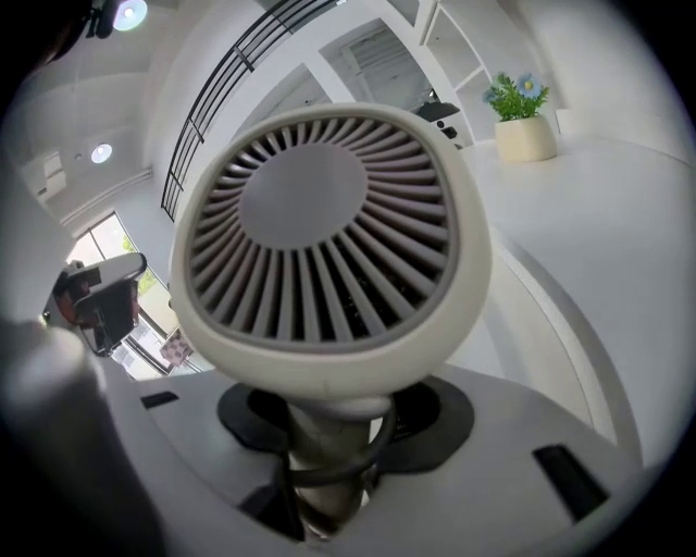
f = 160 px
Relative to the camera, the spot at (479,334) sits at a depth of 16.7 cm.
The photo places the spot at (499,310) at a depth of 17.6 cm.
